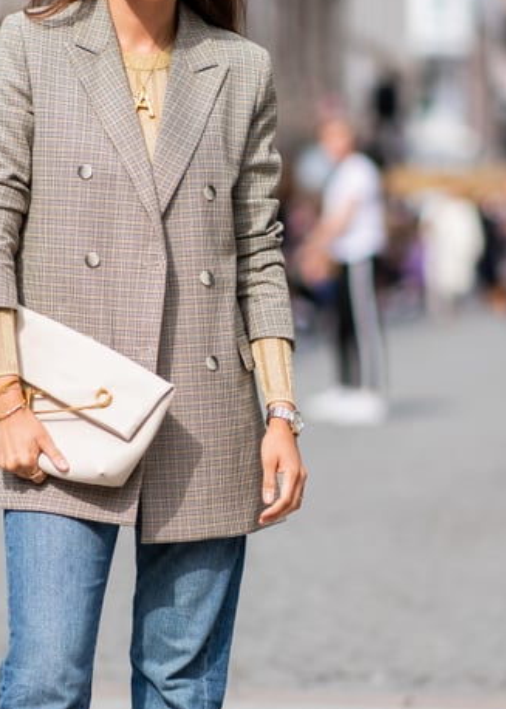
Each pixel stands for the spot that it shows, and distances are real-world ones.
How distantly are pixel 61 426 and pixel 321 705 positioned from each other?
109 inches

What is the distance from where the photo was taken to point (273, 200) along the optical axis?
153 inches

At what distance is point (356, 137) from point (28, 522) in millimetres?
12774

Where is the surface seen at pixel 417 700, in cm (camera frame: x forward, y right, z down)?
(632, 42, 89)

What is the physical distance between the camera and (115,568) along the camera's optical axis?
8.70 m

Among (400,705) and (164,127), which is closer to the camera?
(164,127)

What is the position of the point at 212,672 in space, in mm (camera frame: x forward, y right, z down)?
(3806, -62, 492)

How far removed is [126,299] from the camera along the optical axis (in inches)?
144

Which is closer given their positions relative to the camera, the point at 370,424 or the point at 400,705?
the point at 400,705

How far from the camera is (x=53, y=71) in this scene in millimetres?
3706

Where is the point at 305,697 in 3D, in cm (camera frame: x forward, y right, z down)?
(633, 14, 88)

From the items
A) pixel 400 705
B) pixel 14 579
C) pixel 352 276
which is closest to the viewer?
pixel 14 579

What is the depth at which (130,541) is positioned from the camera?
33.4ft

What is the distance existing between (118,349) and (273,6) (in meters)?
46.3

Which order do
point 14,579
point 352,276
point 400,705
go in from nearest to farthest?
point 14,579
point 400,705
point 352,276

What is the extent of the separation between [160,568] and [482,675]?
314 cm

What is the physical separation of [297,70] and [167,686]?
4899cm

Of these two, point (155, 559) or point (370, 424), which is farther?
point (370, 424)

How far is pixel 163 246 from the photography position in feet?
12.1

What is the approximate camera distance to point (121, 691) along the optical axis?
6359 millimetres

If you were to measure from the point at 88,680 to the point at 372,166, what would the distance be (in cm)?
1209

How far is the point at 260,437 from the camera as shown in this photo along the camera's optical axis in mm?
3859

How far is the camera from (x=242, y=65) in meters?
3.86
